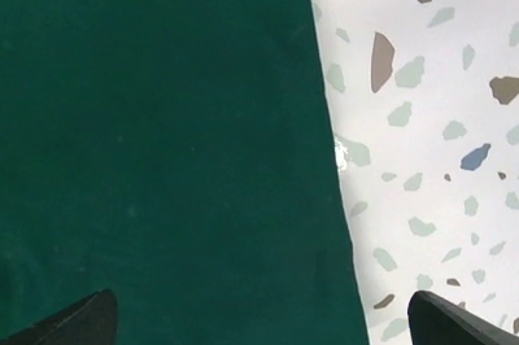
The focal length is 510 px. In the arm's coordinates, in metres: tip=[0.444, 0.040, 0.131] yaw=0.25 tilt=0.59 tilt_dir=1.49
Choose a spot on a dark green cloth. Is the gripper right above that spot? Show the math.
Dark green cloth: at (84, 105)
Spot straight below the gripper: (216, 207)
Error right in the image: about -0.057 m
Error up in the image: about 0.050 m
Image right, in the arm's axes = (cos(yaw), sin(yaw)) = (cos(0.25), sin(0.25)) = (0.969, 0.247)
Image up, in the arm's axes = (-sin(yaw), cos(yaw)) = (-0.247, 0.969)
Move = error right * image right + error up * image up = -0.057 * (0.969, 0.247) + 0.050 * (-0.247, 0.969) = (-0.068, 0.034) m
New position = tip + move = (0.444, 0.040) + (-0.068, 0.034) = (0.376, 0.074) m
Distance to move = sqrt((-0.068)^2 + 0.034^2) = 0.076 m
Lined up (within 0.02 m)? 0.076 >= 0.02, so no
